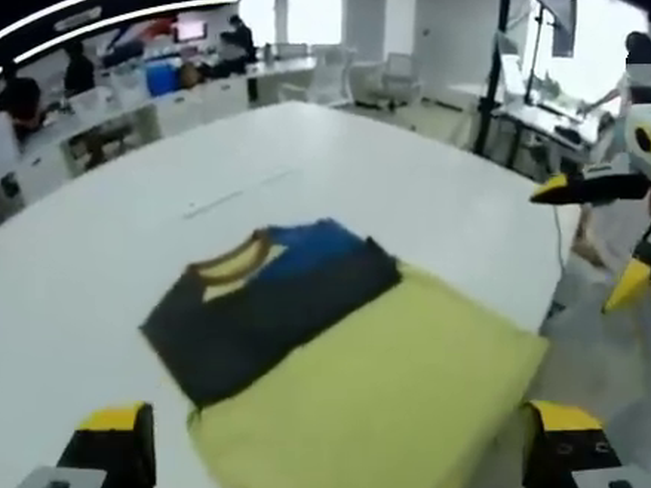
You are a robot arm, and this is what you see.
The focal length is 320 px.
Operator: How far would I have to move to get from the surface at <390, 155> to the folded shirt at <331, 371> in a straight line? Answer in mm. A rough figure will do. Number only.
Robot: 616
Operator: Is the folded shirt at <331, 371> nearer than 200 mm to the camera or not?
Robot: Nope.
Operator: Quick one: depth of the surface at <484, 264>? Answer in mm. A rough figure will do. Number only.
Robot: 441
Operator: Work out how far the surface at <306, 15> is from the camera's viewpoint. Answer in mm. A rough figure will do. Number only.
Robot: 5362
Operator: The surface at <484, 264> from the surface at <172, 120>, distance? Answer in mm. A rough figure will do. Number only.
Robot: 2357
